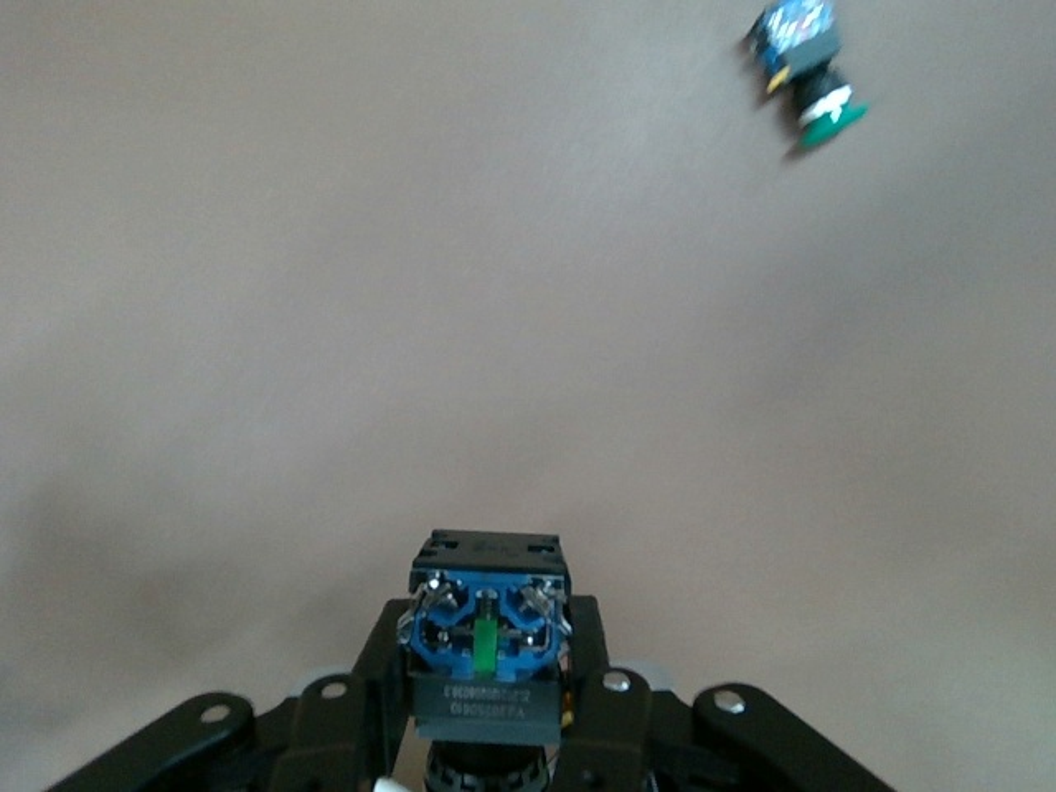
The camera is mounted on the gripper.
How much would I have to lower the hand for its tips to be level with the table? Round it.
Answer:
Approx. 26 centimetres
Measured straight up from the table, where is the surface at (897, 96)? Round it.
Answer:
Approx. 0 centimetres
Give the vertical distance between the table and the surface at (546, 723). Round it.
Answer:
Approx. 29 centimetres
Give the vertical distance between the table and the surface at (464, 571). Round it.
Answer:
Approx. 27 centimetres
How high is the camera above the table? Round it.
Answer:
Approx. 41 centimetres
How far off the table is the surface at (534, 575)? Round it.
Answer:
Approx. 27 centimetres
